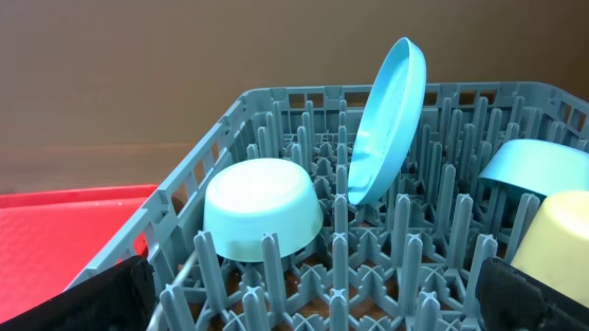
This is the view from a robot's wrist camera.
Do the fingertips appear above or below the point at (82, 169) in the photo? below
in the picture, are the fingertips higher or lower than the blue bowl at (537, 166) lower
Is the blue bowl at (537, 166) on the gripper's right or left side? right
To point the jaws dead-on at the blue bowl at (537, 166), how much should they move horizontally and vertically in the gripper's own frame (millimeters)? 189 mm right, 64 mm down
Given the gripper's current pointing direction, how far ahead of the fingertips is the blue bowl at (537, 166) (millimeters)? approximately 187 mm
